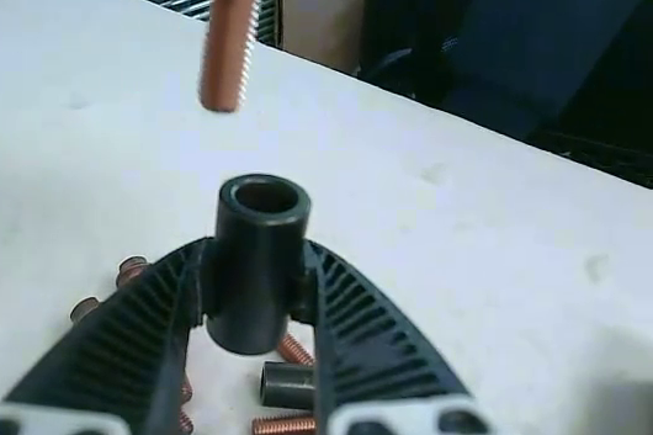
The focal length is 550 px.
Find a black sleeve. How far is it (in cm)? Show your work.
Position in the image: (260, 256)
Edge pixels: (236, 353), (273, 175)
Apparent size = sqrt((273 - 236)^2 + (353 - 175)^2) = 182 px
True size ≈ 4.2 cm
Depth = focal length * true size / apparent size = 550 * 4.2 / 182 = 12.7 cm
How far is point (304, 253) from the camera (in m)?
0.127
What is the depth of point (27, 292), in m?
0.258
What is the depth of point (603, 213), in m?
0.345
